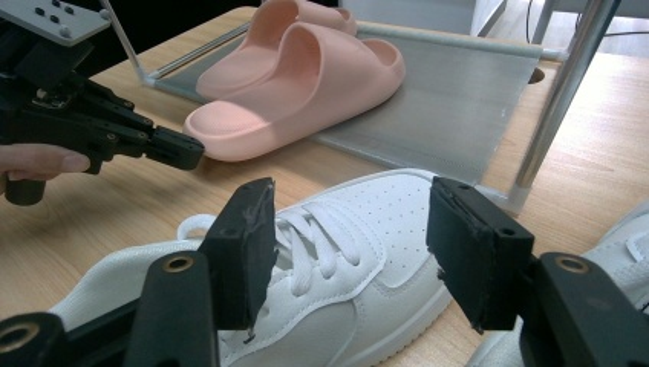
1. distance camera the surface at [469, 138]
A rough figure will do.
About 306 millimeters
2. Can you tell me whether the white sneaker at [360, 253] or the surface at [617, 45] is closer to the camera?
The white sneaker at [360, 253]
3. Estimate the distance that separates the surface at [469, 138] and the white sneaker at [360, 253]. A rough figure will do.
About 205 millimeters
4. which one closer to camera, the surface at [397, 138] or the surface at [248, 194]?
The surface at [248, 194]
5. Do you think the surface at [602, 263] or the surface at [80, 92] is closer to the camera?
The surface at [602, 263]
6. Camera distance of the surface at [244, 202]? A rough figure will do.
About 88 millimeters
